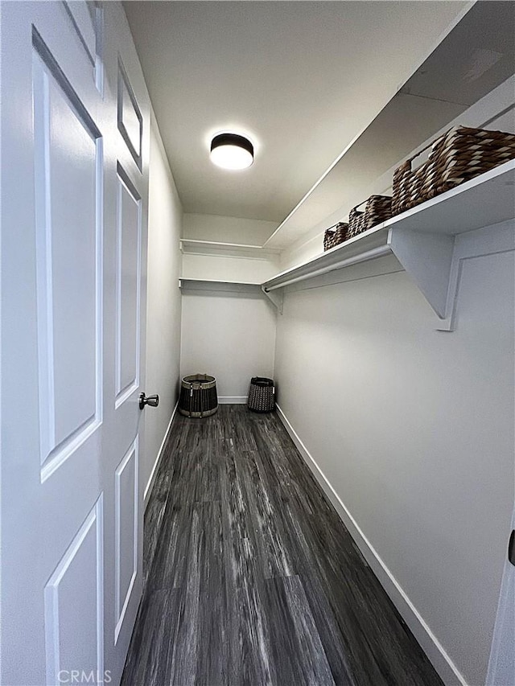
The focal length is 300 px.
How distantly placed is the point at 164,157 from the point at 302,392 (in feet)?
7.39

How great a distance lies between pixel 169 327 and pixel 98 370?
2.09 m

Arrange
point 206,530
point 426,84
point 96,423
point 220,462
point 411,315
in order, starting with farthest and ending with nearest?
point 220,462 → point 206,530 → point 411,315 → point 426,84 → point 96,423

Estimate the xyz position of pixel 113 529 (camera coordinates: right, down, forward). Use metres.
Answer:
(-0.44, 0.57, 0.91)

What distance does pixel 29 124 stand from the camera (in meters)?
0.43

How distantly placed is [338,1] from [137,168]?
3.07 ft

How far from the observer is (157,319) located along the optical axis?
2.20 m

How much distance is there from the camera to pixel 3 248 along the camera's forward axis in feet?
1.24

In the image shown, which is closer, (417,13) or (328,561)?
(417,13)

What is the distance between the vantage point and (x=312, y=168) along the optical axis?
2.29 metres

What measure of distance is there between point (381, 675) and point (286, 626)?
0.37m

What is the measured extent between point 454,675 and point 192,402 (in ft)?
9.34

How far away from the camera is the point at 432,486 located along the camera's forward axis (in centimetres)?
120

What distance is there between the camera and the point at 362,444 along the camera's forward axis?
1.73 meters

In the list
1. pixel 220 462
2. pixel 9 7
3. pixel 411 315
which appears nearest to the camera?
pixel 9 7

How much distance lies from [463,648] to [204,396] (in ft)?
9.28

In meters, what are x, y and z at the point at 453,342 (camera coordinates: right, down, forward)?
(0.74, 0.00, 1.13)

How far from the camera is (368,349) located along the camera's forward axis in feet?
5.57

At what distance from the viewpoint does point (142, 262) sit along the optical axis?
117cm

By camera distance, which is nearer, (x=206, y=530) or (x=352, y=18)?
(x=352, y=18)

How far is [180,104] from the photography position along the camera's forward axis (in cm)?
168

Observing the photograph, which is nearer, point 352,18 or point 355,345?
point 352,18

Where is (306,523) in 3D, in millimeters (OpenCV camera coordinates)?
(306, 1139, 1874)
